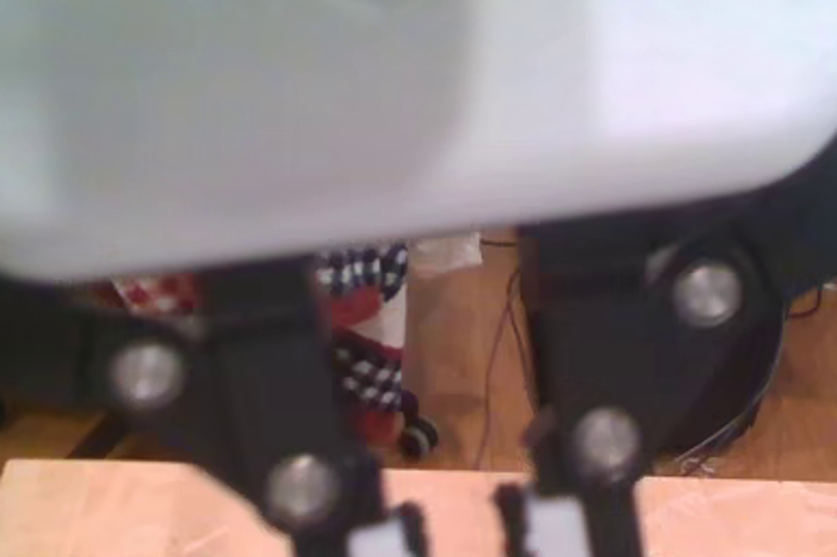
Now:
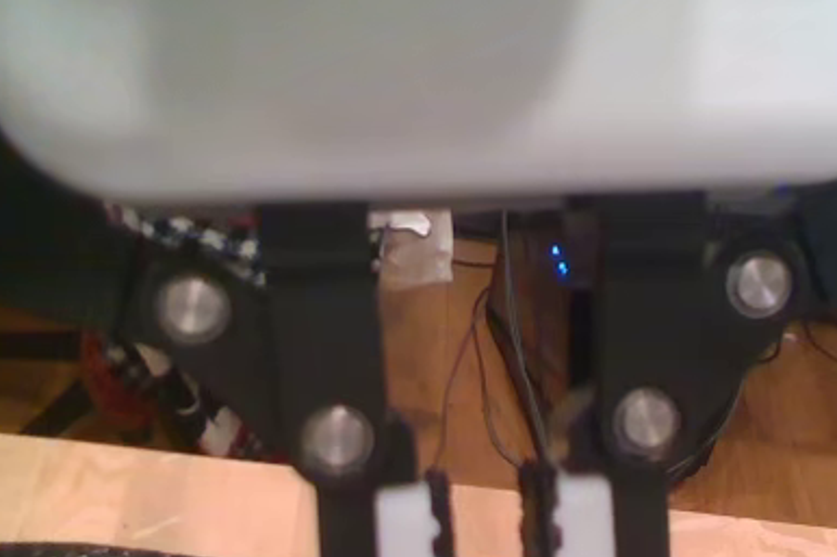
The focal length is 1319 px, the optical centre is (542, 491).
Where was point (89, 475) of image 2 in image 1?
[136, 493]
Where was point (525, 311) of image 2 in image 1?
hidden
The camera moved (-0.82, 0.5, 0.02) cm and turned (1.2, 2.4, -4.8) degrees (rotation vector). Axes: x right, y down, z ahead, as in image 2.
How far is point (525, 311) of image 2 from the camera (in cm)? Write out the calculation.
Match in image 1: hidden, so can't triangulate
Depth by eye ≈ 195.2 cm
